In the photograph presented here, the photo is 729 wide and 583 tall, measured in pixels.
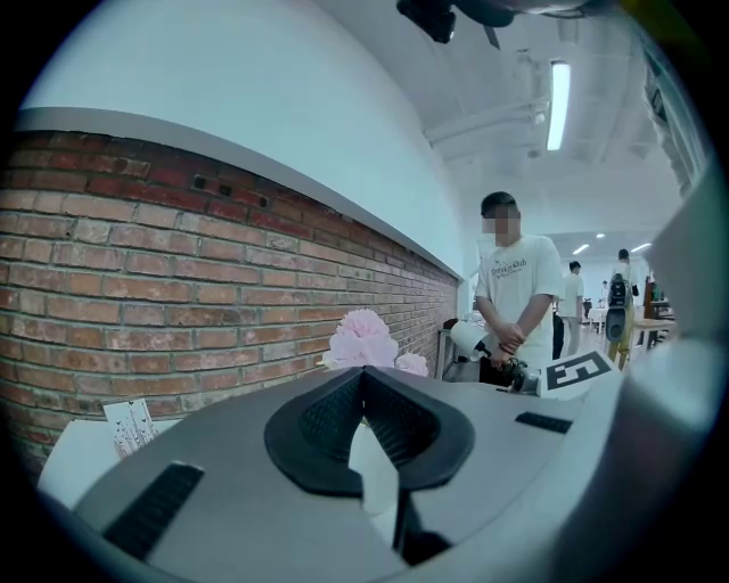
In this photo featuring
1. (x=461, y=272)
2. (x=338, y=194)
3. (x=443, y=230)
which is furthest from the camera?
(x=461, y=272)

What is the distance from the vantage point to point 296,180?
42.7cm

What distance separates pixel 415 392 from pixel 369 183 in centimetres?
71.1

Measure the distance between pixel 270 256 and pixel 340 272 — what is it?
28.4cm

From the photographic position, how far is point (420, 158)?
1.139 metres

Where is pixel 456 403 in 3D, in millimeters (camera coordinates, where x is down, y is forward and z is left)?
(51, 63, -41)

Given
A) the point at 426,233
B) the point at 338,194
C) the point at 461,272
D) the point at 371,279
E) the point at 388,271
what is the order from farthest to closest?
the point at 461,272 → the point at 426,233 → the point at 388,271 → the point at 371,279 → the point at 338,194

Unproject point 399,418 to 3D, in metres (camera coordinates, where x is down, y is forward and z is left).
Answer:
(0.065, 0.073, -0.018)

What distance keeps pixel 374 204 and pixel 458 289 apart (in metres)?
2.586

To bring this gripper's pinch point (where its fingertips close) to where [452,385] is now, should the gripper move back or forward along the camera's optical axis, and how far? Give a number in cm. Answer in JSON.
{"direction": "back", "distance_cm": 3.1}

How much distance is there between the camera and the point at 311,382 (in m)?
0.088

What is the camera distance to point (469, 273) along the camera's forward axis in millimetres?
2643

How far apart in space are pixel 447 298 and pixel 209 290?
2257 millimetres

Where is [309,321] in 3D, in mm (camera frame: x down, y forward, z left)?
(113, 573, 186)

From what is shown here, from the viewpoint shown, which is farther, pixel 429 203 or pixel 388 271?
pixel 429 203

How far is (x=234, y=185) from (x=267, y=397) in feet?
1.823

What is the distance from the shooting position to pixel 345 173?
20.25 inches

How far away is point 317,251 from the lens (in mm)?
602

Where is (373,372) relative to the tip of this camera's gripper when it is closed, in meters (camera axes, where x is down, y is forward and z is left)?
(-0.003, -0.012, 0.002)

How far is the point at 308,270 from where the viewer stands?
574 millimetres

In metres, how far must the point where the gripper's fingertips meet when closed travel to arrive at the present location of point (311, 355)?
0.536

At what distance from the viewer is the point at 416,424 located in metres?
0.064

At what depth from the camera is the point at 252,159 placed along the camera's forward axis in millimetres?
321

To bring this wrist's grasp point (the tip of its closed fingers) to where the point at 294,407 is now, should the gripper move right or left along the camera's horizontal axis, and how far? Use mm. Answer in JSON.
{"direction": "left", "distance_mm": 38}

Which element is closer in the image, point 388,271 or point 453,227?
point 388,271

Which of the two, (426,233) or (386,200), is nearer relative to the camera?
(386,200)

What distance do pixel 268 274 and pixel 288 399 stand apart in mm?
476
